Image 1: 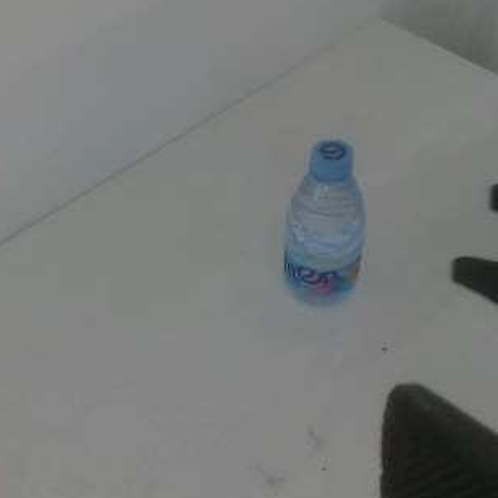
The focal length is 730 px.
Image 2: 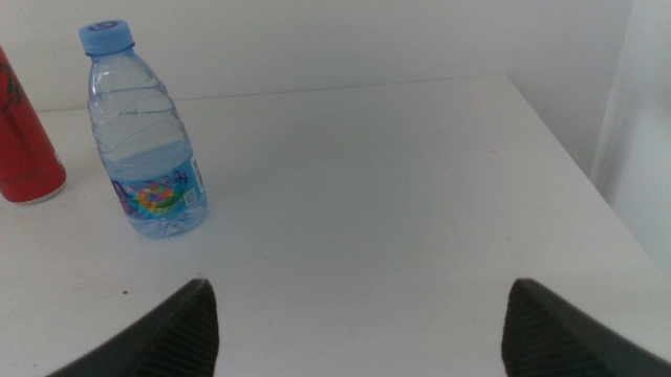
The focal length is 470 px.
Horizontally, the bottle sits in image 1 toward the right.
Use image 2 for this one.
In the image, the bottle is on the left.
